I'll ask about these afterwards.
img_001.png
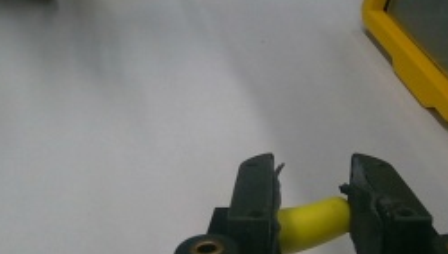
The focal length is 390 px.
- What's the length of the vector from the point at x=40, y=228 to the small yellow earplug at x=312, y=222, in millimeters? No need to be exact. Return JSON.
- {"value_mm": 169}
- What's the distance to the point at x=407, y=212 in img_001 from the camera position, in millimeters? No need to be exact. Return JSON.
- {"value_mm": 71}
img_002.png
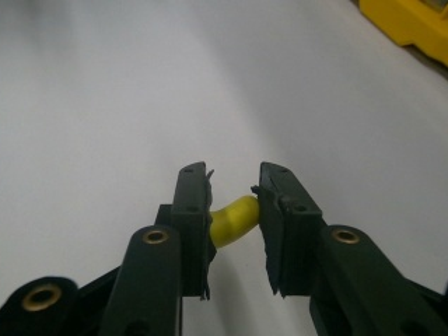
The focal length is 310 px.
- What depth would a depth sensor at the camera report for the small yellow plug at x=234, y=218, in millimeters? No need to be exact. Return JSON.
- {"value_mm": 90}
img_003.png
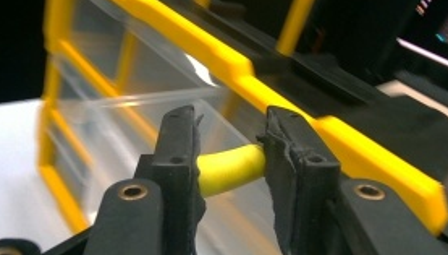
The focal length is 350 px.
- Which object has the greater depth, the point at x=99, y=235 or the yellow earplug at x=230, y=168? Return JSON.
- {"value": "yellow earplug at x=230, y=168"}
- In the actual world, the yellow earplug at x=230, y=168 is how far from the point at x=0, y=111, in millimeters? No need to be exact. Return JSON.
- {"value_mm": 604}
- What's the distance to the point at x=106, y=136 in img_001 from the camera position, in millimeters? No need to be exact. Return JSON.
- {"value_mm": 255}
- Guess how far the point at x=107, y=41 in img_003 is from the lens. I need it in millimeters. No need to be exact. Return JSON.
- {"value_mm": 336}
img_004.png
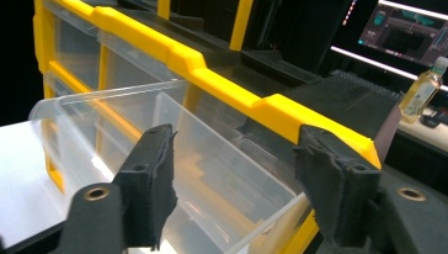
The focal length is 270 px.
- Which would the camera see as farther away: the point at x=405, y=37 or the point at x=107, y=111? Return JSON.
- {"value": "point at x=405, y=37"}
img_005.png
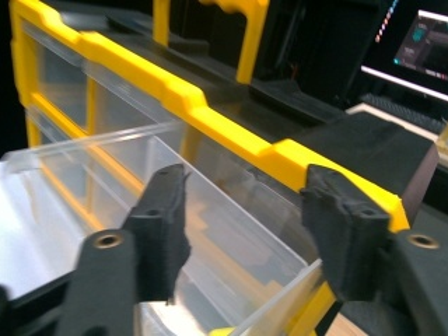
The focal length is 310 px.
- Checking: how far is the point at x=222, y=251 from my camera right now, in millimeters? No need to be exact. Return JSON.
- {"value_mm": 173}
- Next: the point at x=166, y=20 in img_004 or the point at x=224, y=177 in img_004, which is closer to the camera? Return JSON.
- {"value": "point at x=224, y=177 in img_004"}
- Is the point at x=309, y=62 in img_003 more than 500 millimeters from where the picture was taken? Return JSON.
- {"value": false}
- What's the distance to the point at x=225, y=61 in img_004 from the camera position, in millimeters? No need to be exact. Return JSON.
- {"value_mm": 223}
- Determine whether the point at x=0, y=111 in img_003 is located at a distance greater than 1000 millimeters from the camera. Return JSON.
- {"value": false}
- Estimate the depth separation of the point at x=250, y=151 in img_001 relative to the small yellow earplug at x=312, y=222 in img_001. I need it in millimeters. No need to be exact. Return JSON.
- {"value_mm": 167}
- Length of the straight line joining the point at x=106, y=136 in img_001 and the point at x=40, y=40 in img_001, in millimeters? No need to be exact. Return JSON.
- {"value_mm": 119}
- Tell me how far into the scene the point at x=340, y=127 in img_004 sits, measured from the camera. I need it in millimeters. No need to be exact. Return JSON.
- {"value_mm": 150}
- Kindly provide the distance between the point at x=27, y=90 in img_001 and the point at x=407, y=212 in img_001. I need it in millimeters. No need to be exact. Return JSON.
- {"value_mm": 271}
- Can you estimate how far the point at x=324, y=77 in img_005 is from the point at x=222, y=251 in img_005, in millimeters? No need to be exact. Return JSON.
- {"value_mm": 1650}
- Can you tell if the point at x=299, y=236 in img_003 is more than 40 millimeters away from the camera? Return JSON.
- {"value": true}
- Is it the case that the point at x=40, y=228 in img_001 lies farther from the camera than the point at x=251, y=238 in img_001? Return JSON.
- {"value": true}
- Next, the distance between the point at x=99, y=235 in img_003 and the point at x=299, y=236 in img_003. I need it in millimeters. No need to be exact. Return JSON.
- {"value_mm": 45}
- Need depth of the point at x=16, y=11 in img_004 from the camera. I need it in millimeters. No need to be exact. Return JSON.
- {"value_mm": 840}
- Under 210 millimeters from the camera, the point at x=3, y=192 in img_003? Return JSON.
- {"value": false}
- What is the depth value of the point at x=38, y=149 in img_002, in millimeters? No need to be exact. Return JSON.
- {"value_mm": 150}
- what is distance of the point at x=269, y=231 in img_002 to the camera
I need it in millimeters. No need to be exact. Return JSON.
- {"value_mm": 85}
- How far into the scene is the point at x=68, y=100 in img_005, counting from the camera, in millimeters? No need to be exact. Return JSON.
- {"value_mm": 308}
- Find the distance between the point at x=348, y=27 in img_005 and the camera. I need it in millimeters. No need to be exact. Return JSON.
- {"value_mm": 1506}
